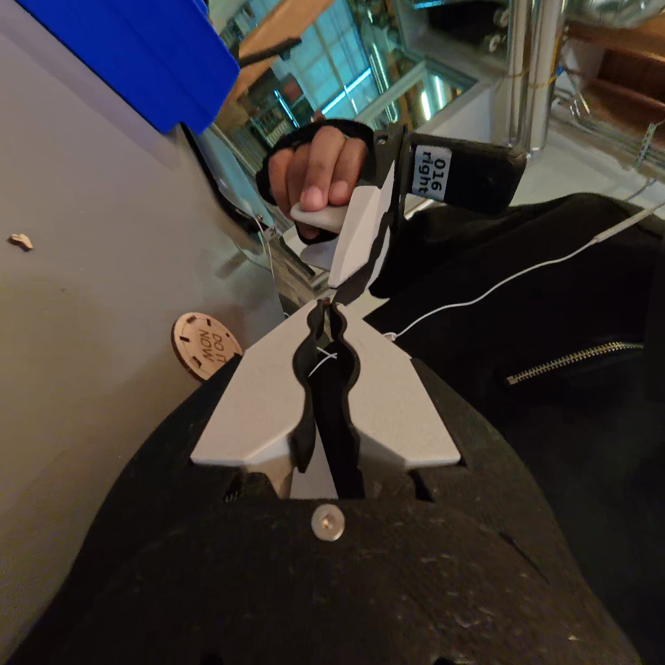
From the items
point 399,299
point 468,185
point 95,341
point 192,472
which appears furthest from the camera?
point 399,299

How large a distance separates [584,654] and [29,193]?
0.226 metres

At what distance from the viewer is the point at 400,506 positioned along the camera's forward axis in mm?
52

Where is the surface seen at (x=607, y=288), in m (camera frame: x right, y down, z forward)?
(0.237, -0.038, 0.240)

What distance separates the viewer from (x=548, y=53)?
1.937 metres

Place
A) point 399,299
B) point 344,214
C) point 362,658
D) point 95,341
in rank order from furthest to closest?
1. point 399,299
2. point 344,214
3. point 95,341
4. point 362,658

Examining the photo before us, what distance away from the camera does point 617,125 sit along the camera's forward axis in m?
2.293

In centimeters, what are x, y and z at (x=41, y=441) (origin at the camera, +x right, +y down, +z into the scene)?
(-9.3, 3.5, 8.9)

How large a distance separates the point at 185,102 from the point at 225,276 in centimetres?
18.0

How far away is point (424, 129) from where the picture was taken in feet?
8.928

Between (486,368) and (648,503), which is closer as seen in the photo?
(648,503)

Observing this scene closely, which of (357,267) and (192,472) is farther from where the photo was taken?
(357,267)

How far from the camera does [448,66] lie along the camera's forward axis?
284.3 cm

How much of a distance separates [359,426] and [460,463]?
0.080ft

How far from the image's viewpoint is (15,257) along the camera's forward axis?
0.363ft

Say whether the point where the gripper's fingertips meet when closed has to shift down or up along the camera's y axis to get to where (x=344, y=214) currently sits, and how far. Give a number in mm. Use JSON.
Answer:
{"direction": "up", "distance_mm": 57}

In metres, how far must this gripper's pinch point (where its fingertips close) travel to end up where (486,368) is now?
0.171

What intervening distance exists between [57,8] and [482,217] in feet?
1.433

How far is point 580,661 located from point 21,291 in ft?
0.579

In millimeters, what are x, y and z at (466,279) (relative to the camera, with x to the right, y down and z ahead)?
(146, -58, 304)

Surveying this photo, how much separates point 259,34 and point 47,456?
2.828m

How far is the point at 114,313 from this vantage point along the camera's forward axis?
0.441 ft

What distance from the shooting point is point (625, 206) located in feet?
0.932

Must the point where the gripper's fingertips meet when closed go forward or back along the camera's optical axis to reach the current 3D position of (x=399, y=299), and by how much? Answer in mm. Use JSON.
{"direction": "forward", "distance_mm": 187}

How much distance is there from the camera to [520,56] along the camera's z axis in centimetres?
210.0

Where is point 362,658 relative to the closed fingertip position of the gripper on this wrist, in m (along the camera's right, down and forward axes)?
(0.004, 0.057, -0.116)
